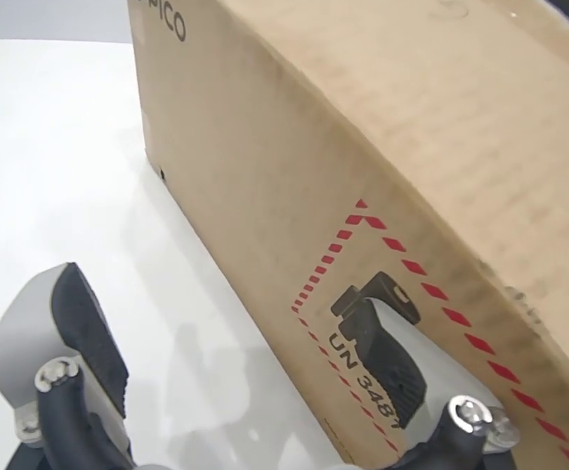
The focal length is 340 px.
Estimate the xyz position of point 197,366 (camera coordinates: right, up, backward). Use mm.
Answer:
(-55, -84, -202)

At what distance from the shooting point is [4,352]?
0.069 metres

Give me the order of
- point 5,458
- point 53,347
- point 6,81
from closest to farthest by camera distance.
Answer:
point 53,347
point 5,458
point 6,81

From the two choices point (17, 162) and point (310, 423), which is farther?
point (17, 162)

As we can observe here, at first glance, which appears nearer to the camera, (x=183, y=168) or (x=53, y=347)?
(x=53, y=347)

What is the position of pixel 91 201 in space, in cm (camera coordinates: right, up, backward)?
(-15.1, 2.7, -25.1)

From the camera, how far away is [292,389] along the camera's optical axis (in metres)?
0.210

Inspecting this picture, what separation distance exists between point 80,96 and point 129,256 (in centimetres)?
18.6

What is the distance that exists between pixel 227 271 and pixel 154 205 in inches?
3.43

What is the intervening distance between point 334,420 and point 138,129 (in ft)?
0.939

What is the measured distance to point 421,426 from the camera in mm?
77

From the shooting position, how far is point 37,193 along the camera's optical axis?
243 millimetres

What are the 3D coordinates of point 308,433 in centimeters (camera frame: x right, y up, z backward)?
(1.5, -12.3, -19.8)

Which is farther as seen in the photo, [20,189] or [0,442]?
[20,189]

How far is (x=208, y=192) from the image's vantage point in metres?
0.202

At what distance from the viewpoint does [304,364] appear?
0.617 ft

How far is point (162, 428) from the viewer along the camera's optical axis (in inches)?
7.00

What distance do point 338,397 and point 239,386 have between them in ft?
0.217

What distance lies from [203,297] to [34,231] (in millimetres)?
134

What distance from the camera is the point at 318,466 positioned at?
18.8 cm

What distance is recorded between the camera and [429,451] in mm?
66

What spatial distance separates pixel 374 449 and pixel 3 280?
250 mm

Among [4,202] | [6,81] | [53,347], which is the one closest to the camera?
[53,347]
